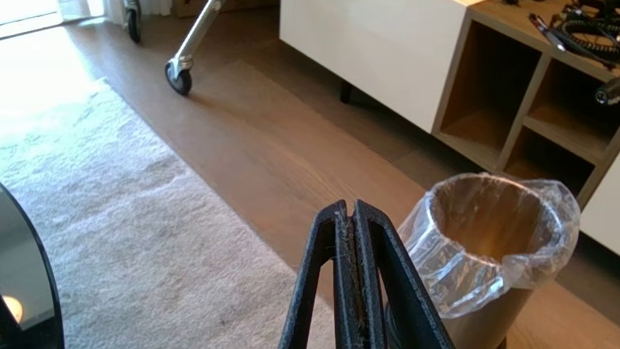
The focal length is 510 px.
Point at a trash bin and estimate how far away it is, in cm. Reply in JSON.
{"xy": [490, 227], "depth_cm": 85.1}
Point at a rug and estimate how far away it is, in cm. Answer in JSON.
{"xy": [172, 279], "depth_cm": 101.7}
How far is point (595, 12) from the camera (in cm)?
98.8
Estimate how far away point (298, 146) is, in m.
1.36
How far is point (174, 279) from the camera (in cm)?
101.7
